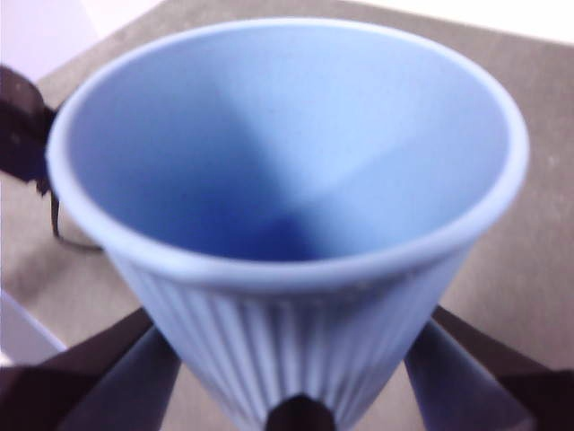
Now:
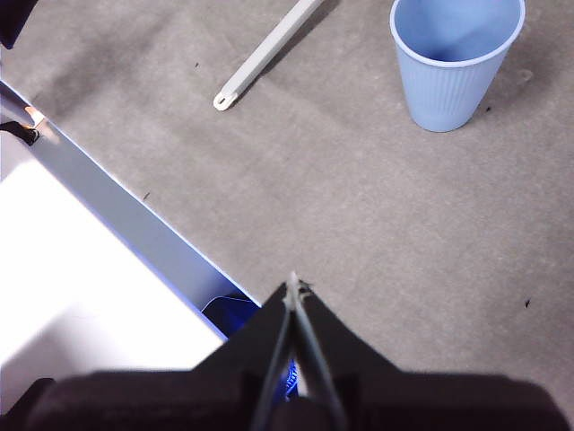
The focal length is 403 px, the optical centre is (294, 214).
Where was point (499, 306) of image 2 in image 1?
out of view
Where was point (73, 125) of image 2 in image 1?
[37, 302]
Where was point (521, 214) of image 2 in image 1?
hidden
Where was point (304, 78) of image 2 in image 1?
hidden
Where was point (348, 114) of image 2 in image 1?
hidden
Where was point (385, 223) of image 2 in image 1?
hidden
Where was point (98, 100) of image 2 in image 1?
[66, 277]
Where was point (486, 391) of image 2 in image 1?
on the gripper
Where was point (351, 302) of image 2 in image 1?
out of view
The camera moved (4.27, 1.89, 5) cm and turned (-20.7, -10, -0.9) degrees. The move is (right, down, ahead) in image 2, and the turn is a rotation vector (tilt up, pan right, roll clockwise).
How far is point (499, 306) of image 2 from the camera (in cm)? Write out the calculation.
Match in image 1: out of view, so can't triangulate
Depth ≈ 30.3 cm
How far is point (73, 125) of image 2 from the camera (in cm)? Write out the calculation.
Match in image 1: (37, 302)
Lens distortion: small
With the camera's turn undone = (37, 302) rotated by (20.7, 10, 0.9) degrees = (129, 150)
Disparity in x = 129 − 73 = 56 px
Pixels from centre = 129 − 294 = -165 px
Depth = (focal length × move right − pixels from centre × move ahead) ÷ disparity = (403 × 4.27 − (-165) × 5) ÷ 56 = (1720.81 − (-825)) ÷ 56 = 2545.81 ÷ 56 = 45.5 cm
